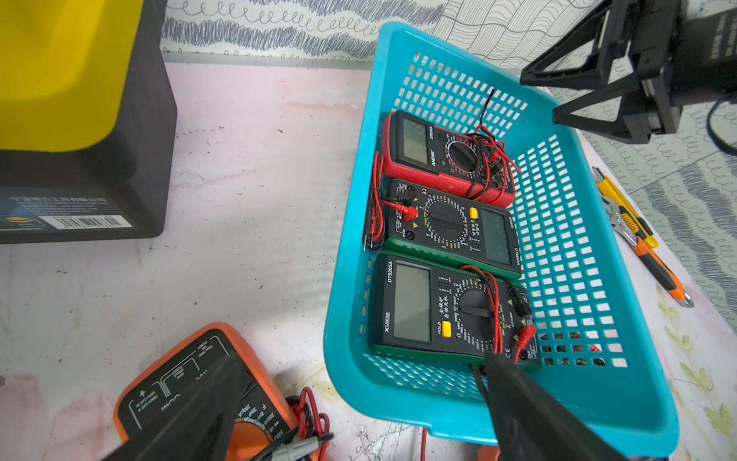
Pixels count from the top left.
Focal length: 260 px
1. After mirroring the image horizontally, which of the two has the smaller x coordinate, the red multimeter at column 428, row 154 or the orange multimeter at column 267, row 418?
the red multimeter
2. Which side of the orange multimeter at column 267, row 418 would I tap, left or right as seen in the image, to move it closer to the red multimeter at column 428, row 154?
left
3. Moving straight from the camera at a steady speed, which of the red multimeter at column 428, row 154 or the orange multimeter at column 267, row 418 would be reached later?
the red multimeter
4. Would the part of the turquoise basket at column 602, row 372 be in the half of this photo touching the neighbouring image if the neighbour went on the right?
yes
